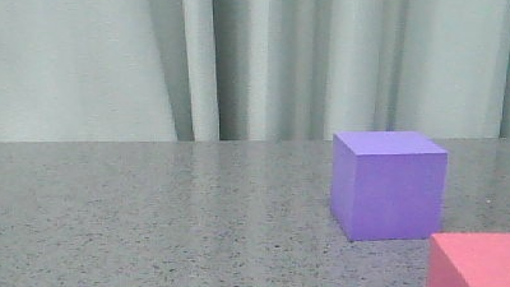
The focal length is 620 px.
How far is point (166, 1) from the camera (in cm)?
62.4
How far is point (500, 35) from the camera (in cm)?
64.8
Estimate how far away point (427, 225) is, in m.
0.416
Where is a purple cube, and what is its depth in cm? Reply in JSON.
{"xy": [386, 174], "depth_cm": 39.9}
